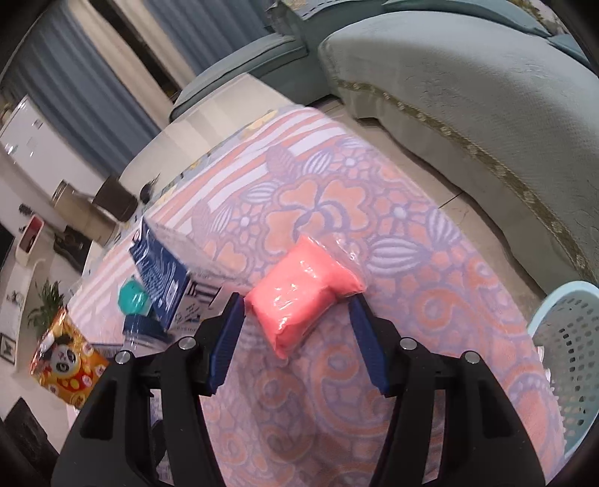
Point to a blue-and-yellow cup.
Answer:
Can't see any blue-and-yellow cup.
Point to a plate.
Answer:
Not in this picture.
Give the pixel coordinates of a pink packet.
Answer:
<303, 296>
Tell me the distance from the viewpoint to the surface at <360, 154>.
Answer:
Around 7.1 inches.
